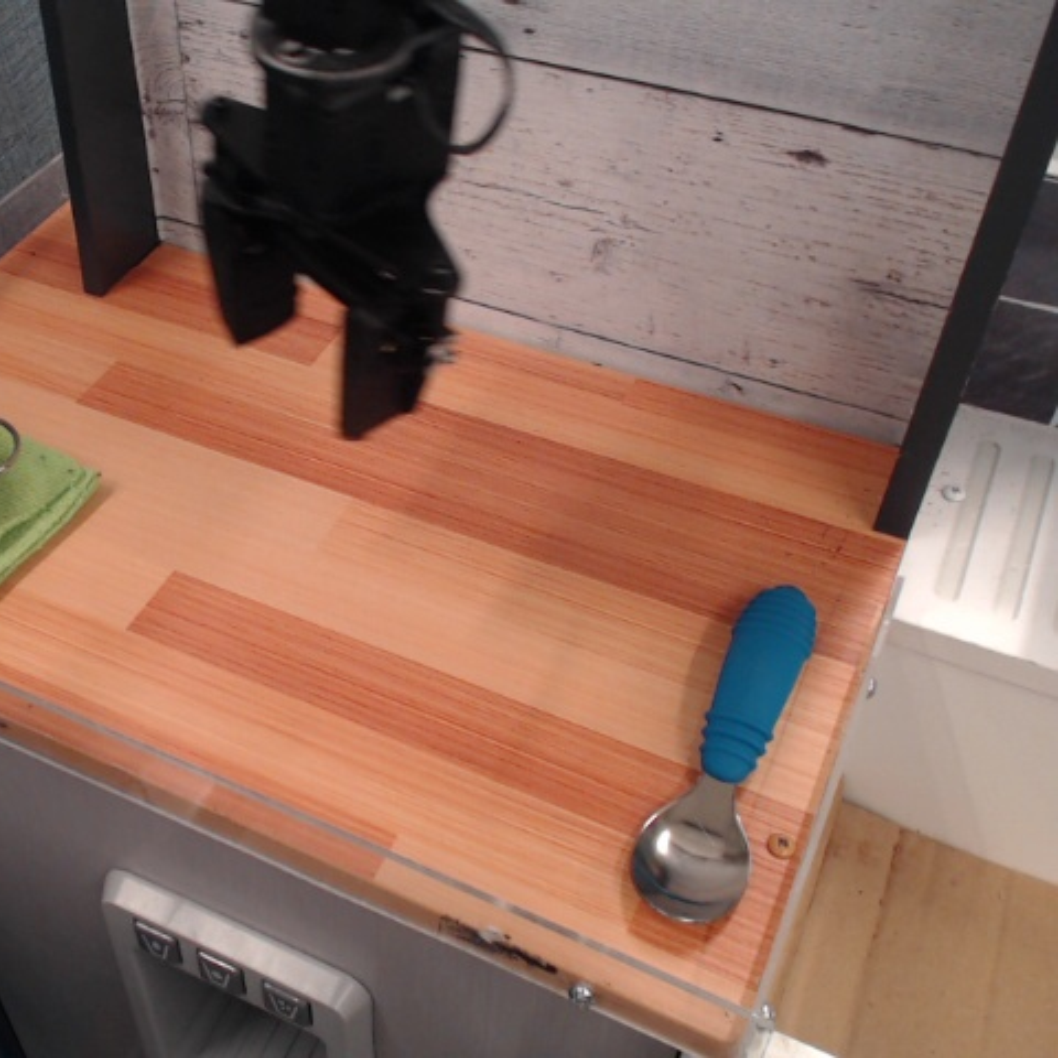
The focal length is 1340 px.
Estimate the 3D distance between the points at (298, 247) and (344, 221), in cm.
2.8
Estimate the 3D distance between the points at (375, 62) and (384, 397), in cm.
10.1
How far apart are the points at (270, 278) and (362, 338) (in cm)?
7.0
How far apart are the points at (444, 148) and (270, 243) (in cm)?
5.9
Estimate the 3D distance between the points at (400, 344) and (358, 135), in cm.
5.6
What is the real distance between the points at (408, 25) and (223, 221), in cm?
8.0
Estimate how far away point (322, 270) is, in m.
0.373
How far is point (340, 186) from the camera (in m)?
0.343
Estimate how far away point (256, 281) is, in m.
0.410
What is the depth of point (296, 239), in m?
0.376
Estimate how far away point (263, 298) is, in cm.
41.7
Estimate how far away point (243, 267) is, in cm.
40.2
